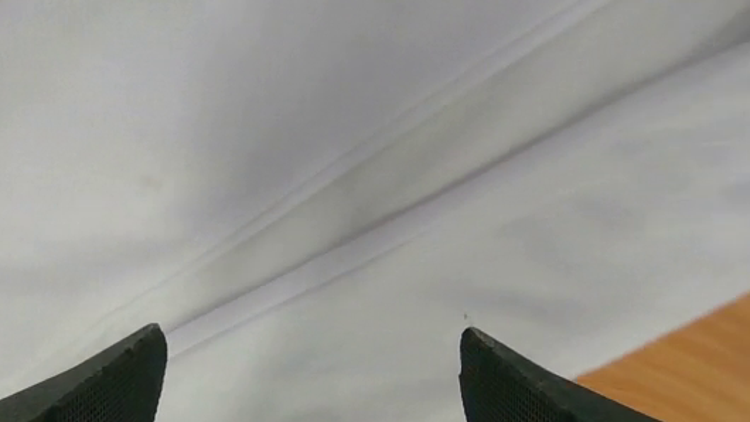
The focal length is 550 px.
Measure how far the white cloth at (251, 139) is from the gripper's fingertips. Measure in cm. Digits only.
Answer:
8.4
